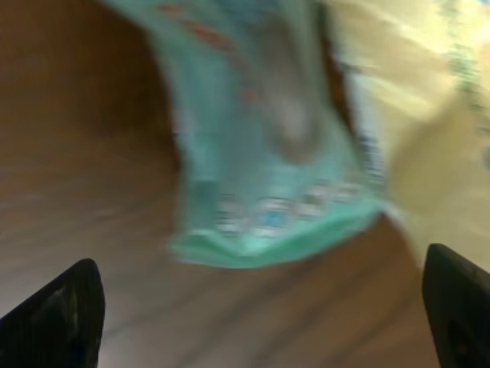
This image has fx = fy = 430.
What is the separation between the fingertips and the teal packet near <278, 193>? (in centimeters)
around 4.9 centimeters
